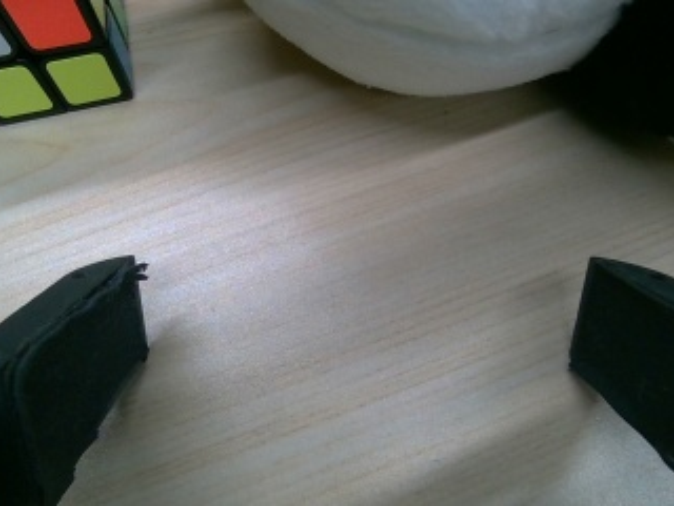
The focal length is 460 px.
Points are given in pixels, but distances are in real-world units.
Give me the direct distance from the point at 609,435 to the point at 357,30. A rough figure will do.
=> About 0.10m apart.
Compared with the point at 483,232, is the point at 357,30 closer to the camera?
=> Yep.
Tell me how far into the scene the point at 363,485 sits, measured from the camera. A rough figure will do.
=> 0.09m from the camera.
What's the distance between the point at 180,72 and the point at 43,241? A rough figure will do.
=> It's about 0.06m.
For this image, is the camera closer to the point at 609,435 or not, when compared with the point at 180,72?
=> Yep.
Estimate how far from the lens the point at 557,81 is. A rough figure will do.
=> Approximately 0.14m.
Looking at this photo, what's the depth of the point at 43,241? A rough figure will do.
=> That's 0.11m.
